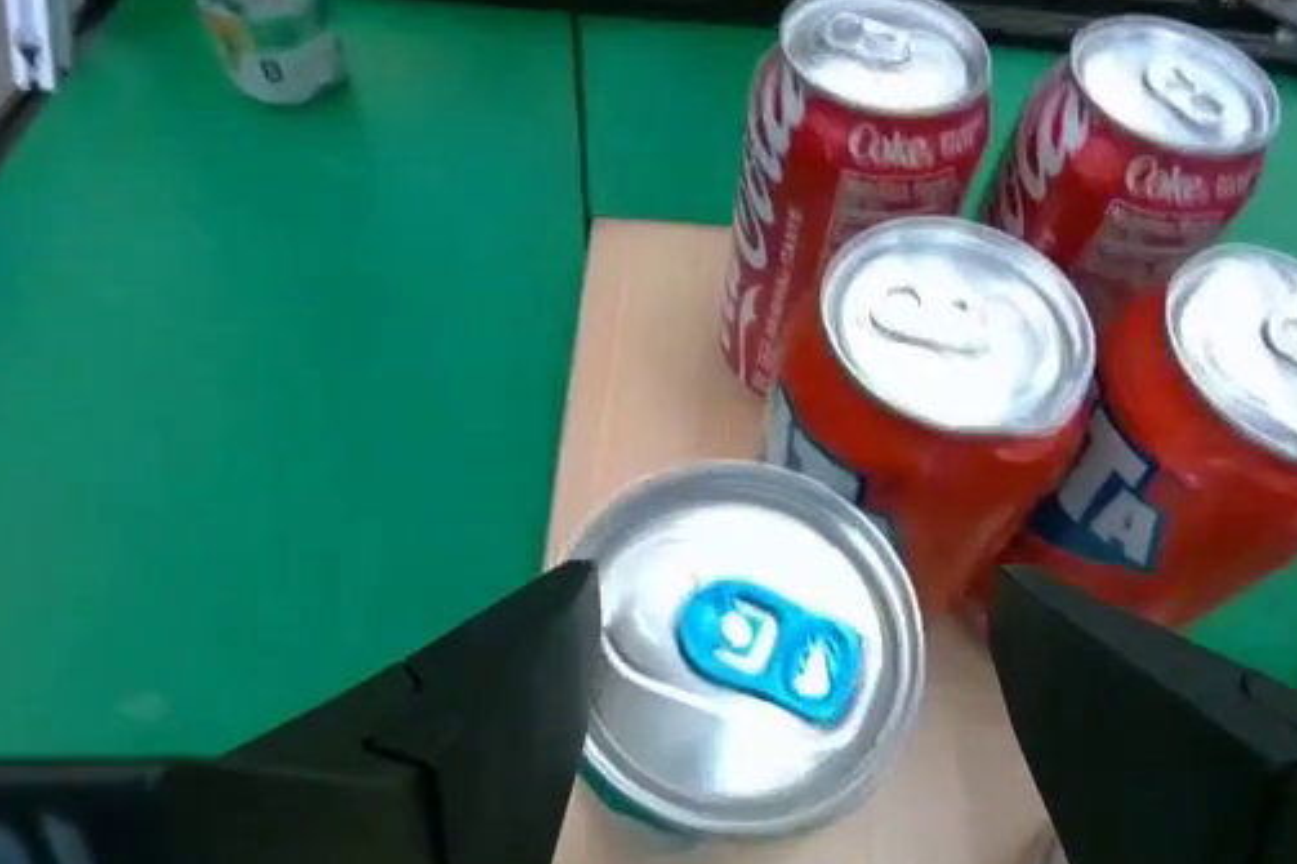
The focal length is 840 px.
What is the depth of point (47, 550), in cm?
29.2
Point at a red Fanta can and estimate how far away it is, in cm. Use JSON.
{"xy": [1259, 416], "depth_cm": 15.8}
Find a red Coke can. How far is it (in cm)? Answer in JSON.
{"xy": [862, 150], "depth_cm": 20.3}
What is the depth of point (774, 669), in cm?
11.5
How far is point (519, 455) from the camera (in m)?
0.33
